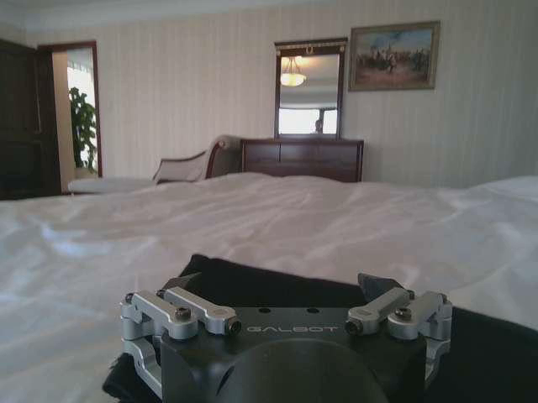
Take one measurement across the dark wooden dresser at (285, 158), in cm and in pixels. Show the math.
Real size: about 113.0 cm
Opposite edges: (242, 157), (362, 161)
Apparent size = sqrt((362 - 242)^2 + (161 - 157)^2) = 120 px
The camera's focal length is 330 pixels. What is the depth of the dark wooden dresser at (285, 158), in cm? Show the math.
Depth = focal length * real size / apparent size = 330 * 113.0 / 120 = 310.8 cm
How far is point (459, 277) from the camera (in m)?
0.37
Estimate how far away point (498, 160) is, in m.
3.07
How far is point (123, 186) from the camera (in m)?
3.43
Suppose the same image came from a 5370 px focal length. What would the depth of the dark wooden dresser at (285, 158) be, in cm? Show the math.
Depth = focal length * real size / apparent size = 5370 * 113.0 / 120 = 5056.8 cm
